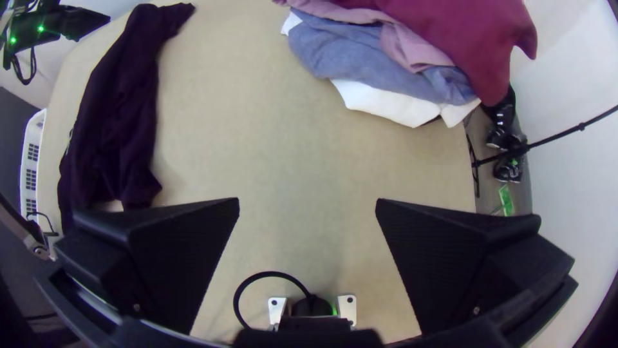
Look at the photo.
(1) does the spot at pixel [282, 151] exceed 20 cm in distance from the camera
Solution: Yes
